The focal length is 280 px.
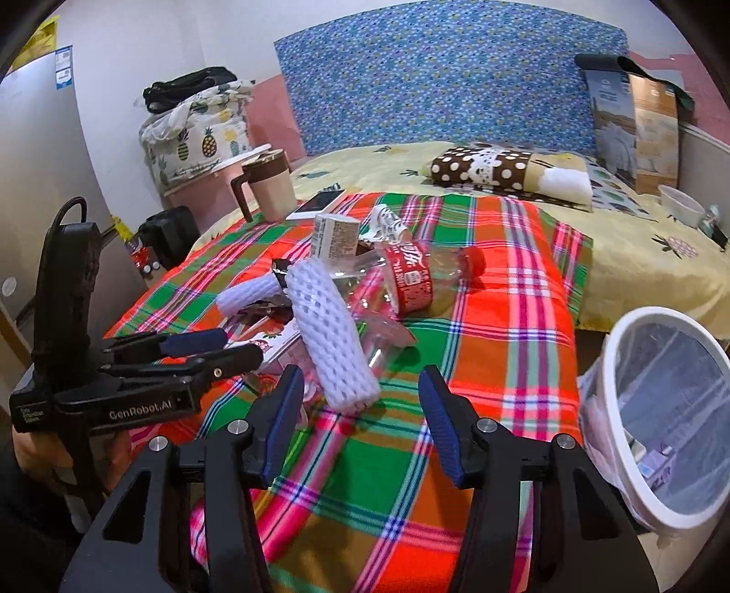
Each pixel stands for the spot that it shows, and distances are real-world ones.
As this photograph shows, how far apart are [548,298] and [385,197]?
328 millimetres

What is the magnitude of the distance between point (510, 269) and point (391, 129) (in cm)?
132.2

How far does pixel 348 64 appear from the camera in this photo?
1.067m

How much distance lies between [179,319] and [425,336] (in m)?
0.313

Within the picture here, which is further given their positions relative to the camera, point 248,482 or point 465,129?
point 465,129

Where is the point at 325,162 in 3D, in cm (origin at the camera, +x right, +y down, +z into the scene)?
(-15.7, -69.4, 126.2)

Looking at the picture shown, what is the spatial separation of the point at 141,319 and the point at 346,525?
405mm

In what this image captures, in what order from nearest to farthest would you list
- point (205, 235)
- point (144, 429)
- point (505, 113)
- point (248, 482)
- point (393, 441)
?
point (248, 482) → point (393, 441) → point (144, 429) → point (205, 235) → point (505, 113)

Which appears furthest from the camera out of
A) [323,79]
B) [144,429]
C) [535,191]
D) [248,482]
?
[323,79]

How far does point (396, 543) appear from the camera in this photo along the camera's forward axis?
109 millimetres

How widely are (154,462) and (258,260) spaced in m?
0.370

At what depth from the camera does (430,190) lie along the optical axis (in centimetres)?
73.7

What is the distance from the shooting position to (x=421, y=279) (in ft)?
0.720

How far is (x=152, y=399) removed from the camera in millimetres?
98

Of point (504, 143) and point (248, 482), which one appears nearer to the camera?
point (248, 482)

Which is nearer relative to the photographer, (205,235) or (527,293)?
(527,293)

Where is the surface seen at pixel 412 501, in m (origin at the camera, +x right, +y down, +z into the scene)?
(0.031, 0.112, 0.128)

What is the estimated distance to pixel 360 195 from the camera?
52.2 cm

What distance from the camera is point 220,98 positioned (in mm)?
865

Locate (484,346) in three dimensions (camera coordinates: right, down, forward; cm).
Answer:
(10.1, 3.4, 20.5)

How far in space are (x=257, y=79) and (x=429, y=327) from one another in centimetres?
179.4

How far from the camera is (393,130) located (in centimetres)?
126.0

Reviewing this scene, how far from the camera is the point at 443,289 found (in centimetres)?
26.4
